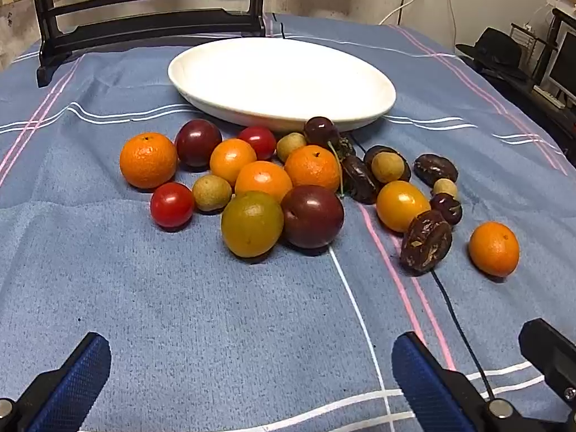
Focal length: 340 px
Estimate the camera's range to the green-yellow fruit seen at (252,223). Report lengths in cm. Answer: 19.6 cm.
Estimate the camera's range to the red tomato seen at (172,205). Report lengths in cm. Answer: 21.9 cm.
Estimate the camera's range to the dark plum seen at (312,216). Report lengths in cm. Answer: 20.5 cm.
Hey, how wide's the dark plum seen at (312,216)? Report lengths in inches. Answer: 1.5 in.
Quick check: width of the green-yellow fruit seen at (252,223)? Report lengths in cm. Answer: 3.6 cm.
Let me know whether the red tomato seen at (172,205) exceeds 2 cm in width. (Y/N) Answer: Y.
